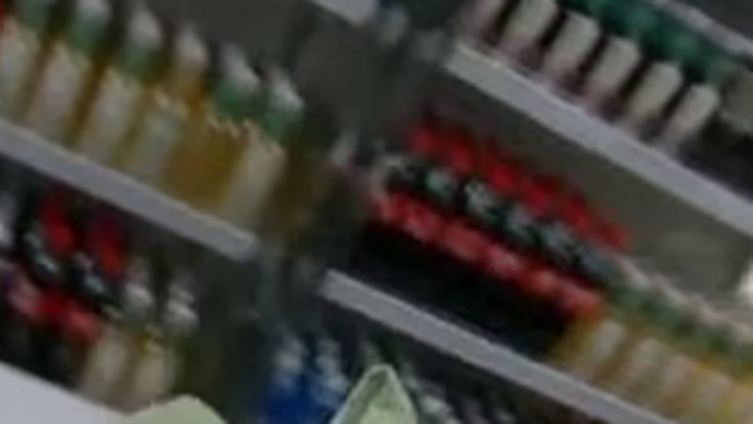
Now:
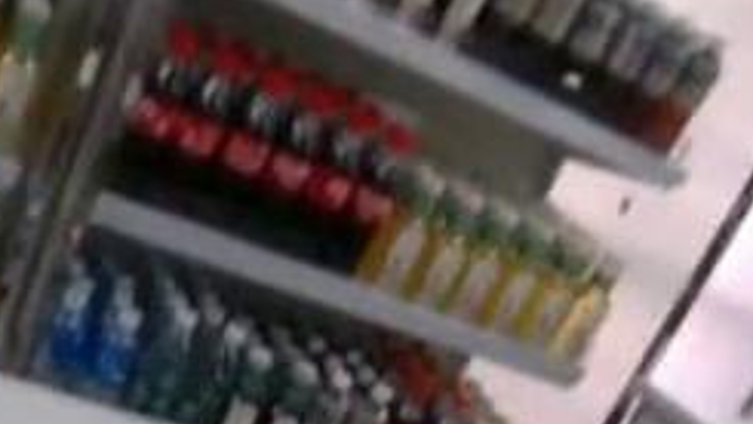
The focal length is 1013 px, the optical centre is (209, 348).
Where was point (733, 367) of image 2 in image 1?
out of view
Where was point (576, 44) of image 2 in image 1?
out of view
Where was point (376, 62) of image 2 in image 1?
[588, 152]
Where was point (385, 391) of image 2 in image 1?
out of view
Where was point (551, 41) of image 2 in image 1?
out of view
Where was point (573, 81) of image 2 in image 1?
out of view
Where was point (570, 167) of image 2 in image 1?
out of view
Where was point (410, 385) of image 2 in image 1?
out of view
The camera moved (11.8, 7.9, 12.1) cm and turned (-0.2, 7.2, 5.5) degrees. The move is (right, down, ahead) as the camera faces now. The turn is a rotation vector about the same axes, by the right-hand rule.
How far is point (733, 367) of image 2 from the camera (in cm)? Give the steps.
Same point in image 1: out of view, so can't triangulate
Depth ≈ 258.2 cm
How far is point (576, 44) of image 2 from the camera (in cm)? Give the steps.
Same point in image 1: out of view, so can't triangulate
Depth ≈ 149.7 cm
